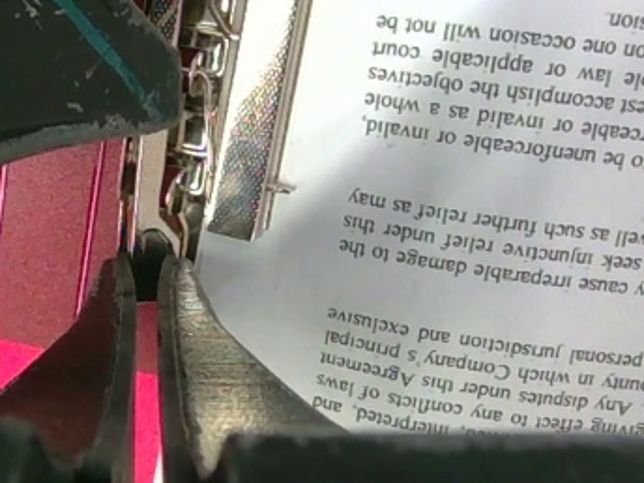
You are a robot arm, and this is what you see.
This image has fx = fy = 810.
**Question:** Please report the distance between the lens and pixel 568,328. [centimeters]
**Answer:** Looks like 15.9 centimeters.

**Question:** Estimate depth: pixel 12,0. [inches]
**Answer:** Estimated at 4.0 inches.

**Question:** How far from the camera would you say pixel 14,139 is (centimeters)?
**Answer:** I'd say 10.7 centimeters.

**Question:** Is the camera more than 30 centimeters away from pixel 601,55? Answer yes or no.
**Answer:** no

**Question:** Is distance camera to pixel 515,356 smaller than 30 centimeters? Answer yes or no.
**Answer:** yes

